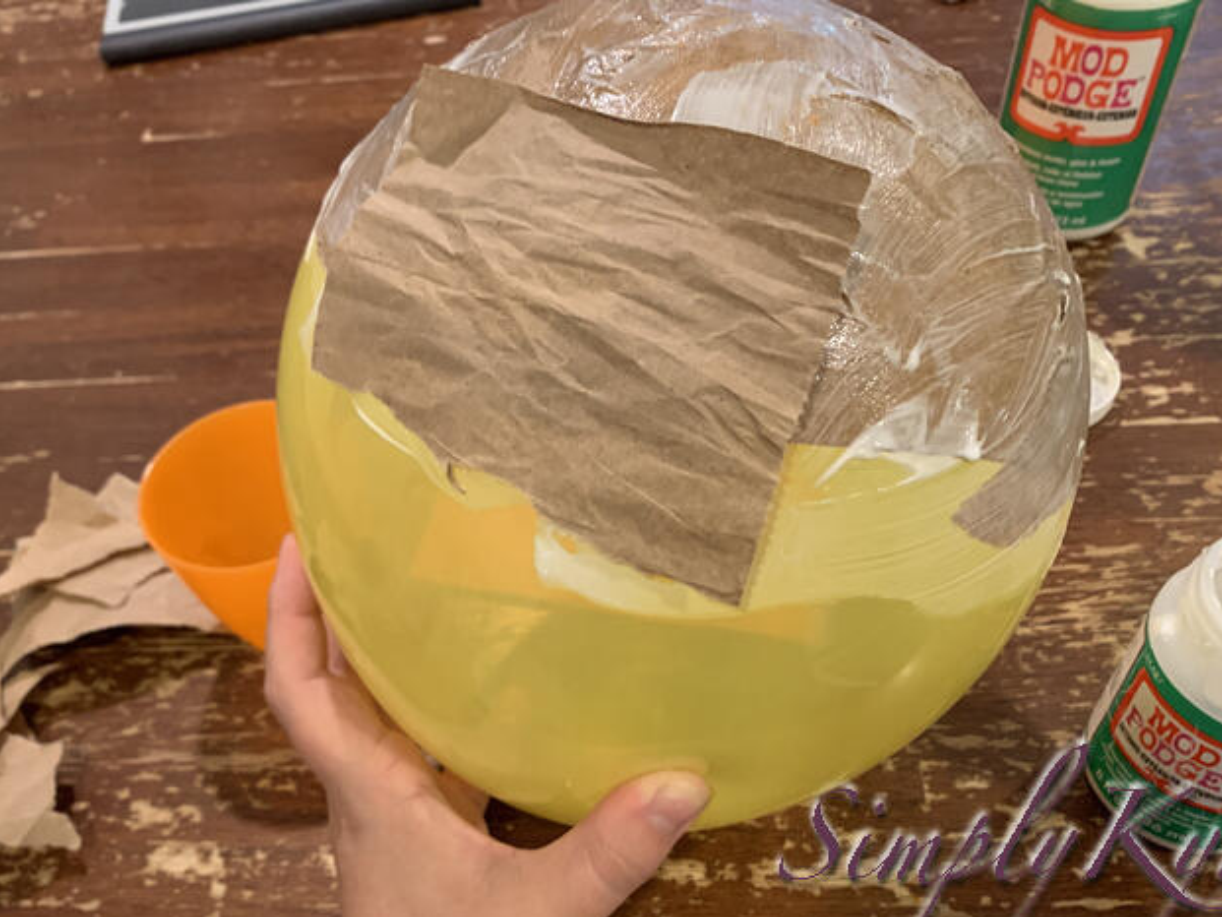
(1) Please tell me whether the orange plastic cup at (221, 512) or the yellow balloon at (632, 640) is farther from the camera. Return JSON.
Solution: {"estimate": "orange plastic cup"}
